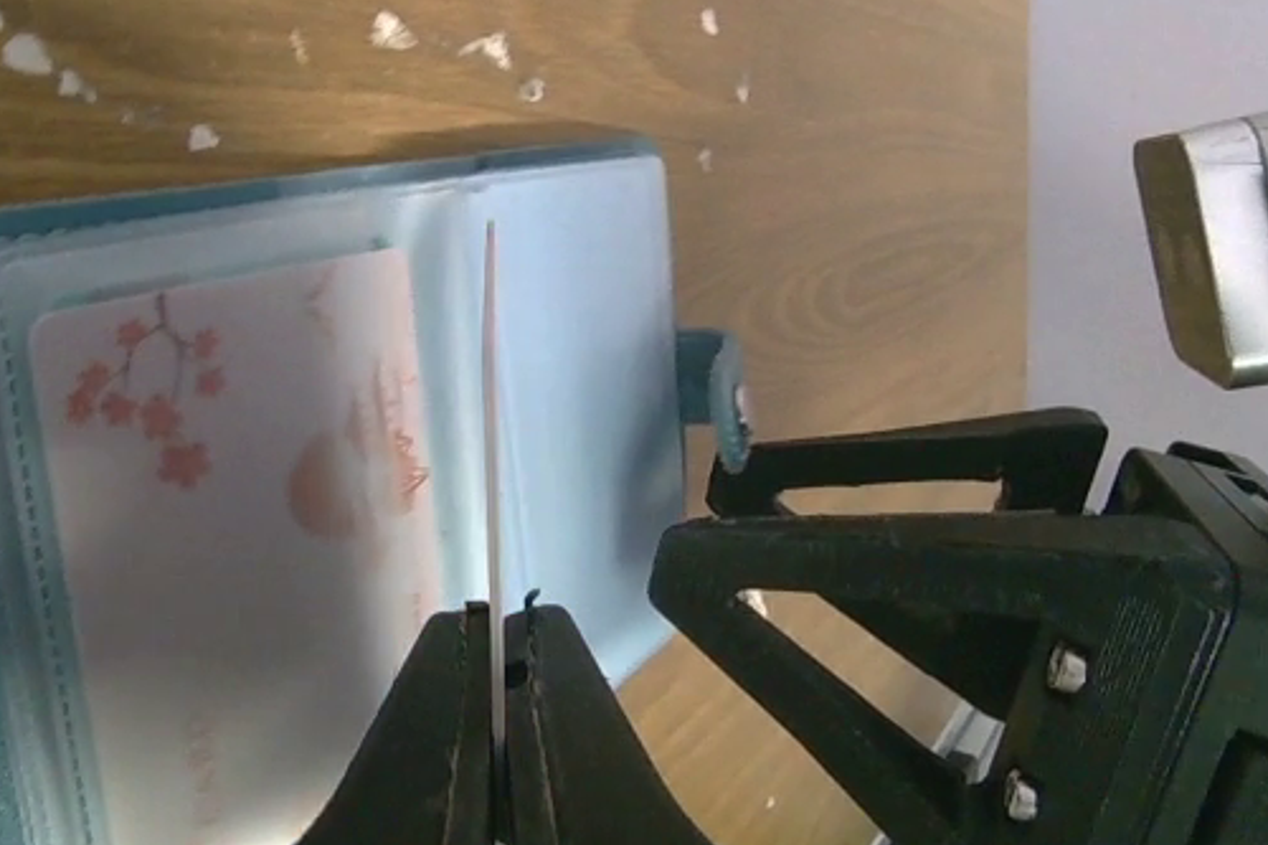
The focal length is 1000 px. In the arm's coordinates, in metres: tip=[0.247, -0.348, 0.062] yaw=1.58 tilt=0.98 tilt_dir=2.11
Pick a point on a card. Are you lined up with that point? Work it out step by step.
Card: at (237, 450)
Where the gripper would land if it went straight down: (253, 607)
Gap right in the picture ≈ -0.002 m
Gap up in the picture ≈ 0.019 m
Picture right, in the arm's axes = (cos(yaw), sin(yaw)) = (cos(1.58), sin(1.58)) = (-0.009, 1.000)
Picture up, in the arm's axes = (-sin(yaw), cos(yaw)) = (-1.000, -0.009)
Move = gap right * picture right + gap up * picture up = -0.002 * (-0.009, 1.000) + 0.019 * (-1.000, -0.009) = (-0.019, -0.002) m
Goal = tip + move = (0.247, -0.348) + (-0.019, -0.002) = (0.228, -0.350) m
Length of the move = sqrt((-0.019)^2 + (-0.002)^2) = 0.019 m
Lined up (within 0.02 m)? 0.019 < 0.02, so yes
